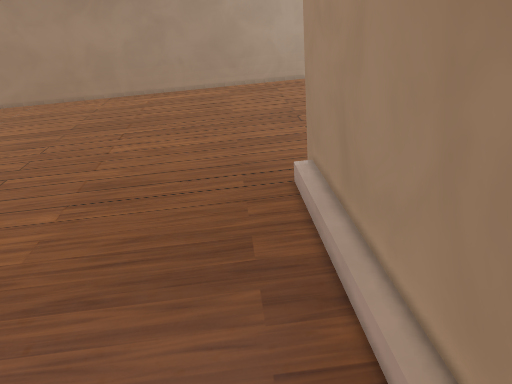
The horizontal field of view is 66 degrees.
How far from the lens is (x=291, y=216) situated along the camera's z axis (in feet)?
4.686

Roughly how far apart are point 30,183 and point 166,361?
4.874ft

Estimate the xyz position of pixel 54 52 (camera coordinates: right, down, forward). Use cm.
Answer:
(-194.8, -134.9, 382.2)

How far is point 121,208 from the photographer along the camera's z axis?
5.278 ft

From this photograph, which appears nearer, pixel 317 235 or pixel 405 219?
pixel 405 219

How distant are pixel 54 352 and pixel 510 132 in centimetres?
100.1

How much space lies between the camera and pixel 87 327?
0.990 metres

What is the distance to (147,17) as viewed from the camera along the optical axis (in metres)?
3.769

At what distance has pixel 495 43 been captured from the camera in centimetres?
48.1

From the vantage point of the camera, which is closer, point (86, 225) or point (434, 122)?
point (434, 122)

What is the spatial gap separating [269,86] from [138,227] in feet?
9.035

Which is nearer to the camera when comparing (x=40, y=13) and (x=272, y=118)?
(x=272, y=118)

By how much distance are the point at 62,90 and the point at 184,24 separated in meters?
1.396

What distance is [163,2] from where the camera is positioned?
12.234 ft

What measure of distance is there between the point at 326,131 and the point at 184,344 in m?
0.838

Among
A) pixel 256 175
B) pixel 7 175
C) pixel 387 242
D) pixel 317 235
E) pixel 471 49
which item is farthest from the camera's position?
pixel 7 175

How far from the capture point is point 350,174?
1.148m

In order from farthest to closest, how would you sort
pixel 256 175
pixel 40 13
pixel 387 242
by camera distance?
pixel 40 13 > pixel 256 175 > pixel 387 242

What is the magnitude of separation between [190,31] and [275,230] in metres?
3.105

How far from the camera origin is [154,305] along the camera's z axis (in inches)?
41.15

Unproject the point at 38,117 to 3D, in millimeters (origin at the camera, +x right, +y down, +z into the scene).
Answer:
(-1888, -647, 3431)

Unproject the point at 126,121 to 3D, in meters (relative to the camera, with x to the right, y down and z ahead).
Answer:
(-0.988, -0.538, 3.016)

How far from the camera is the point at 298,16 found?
388.3 cm
